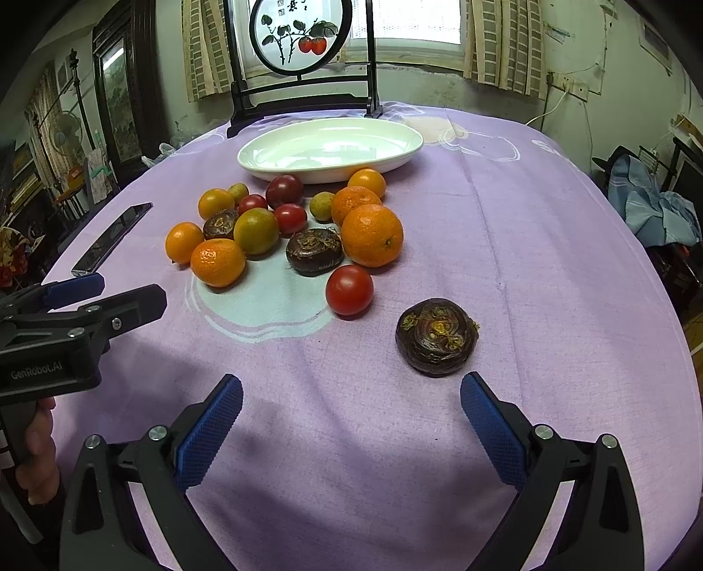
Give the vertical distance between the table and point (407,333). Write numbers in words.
Sixteen millimetres
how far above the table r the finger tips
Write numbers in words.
Fifteen millimetres
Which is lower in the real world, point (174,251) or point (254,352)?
Point (254,352)
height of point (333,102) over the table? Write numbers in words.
Forty-three millimetres
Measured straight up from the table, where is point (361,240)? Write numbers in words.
Twenty-seven millimetres
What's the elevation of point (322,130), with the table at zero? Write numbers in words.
Eighteen millimetres
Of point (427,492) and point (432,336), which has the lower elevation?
Point (427,492)
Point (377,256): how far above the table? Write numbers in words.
Sixteen millimetres
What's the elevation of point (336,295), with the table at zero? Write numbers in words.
Sixteen millimetres
